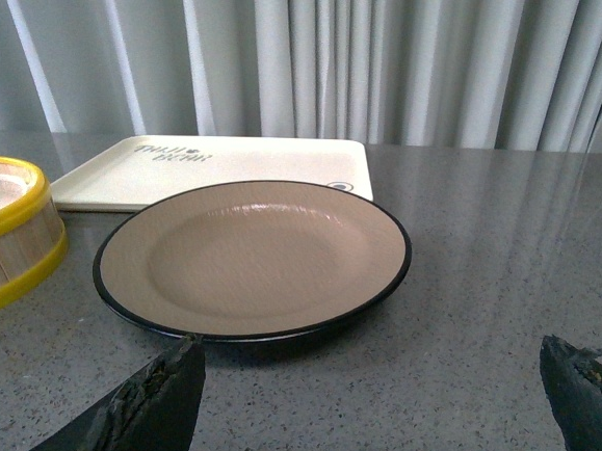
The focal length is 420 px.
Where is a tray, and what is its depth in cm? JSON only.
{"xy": [144, 170], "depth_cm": 56.9}
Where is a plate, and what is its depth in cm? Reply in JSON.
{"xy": [259, 260], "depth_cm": 33.1}
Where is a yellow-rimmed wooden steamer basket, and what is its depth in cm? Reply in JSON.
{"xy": [32, 243], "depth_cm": 32.5}
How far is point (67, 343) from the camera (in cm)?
27.7
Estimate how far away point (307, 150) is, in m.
0.640
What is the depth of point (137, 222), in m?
0.322
